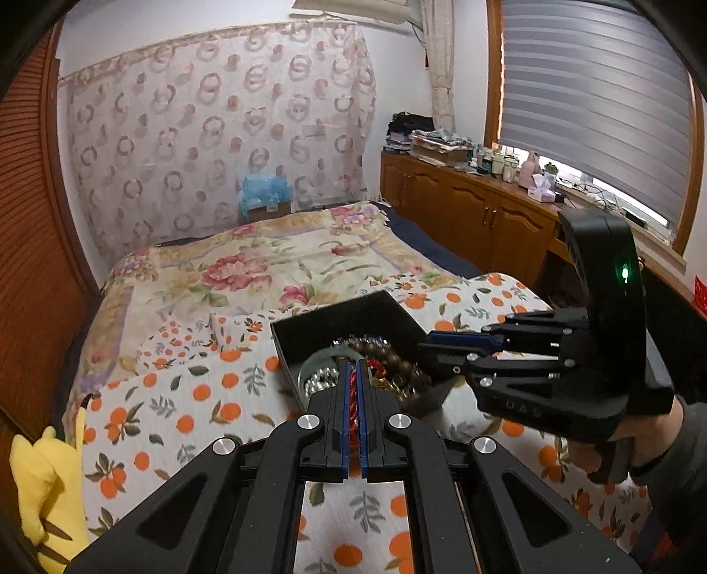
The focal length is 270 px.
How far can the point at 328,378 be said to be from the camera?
256 millimetres

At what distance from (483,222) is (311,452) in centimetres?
160.1

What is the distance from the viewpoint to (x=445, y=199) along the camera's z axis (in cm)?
160.4

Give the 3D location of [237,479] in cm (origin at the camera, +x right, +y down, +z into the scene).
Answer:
(-3.2, 4.9, 5.8)

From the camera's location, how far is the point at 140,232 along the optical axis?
4.837 feet

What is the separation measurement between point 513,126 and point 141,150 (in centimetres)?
252.2

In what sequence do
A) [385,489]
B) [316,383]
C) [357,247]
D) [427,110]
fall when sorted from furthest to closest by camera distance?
[427,110] > [357,247] > [316,383] > [385,489]

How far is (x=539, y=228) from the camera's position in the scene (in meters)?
1.071

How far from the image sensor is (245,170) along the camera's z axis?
1.671m

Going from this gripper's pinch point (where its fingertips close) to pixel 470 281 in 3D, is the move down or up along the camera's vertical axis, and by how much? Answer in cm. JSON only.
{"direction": "up", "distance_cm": 6.5}

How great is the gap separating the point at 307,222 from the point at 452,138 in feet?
3.722

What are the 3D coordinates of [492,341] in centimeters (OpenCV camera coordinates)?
(9.7, 2.9, 17.2)

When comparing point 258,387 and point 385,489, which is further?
point 258,387

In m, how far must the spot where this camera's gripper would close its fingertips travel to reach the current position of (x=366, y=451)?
0.060

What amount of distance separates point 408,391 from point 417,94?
2456mm

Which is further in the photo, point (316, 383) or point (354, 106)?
point (354, 106)

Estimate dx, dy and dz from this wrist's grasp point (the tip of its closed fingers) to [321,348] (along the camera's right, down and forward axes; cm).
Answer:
(-3.3, 1.7, 15.9)

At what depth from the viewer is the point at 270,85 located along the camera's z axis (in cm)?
136.6

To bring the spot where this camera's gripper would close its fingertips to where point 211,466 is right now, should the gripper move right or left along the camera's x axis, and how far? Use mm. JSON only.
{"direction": "left", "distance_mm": 37}

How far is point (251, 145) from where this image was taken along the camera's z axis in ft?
5.198

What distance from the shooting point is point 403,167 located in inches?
74.41

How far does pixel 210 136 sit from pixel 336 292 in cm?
151.3

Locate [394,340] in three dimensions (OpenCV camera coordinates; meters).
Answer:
(0.045, 0.044, 0.292)

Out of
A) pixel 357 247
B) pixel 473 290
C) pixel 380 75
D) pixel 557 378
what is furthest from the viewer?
pixel 380 75

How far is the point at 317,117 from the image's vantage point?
5.388 ft

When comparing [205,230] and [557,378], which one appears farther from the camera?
[205,230]

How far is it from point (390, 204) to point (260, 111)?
4.276 feet
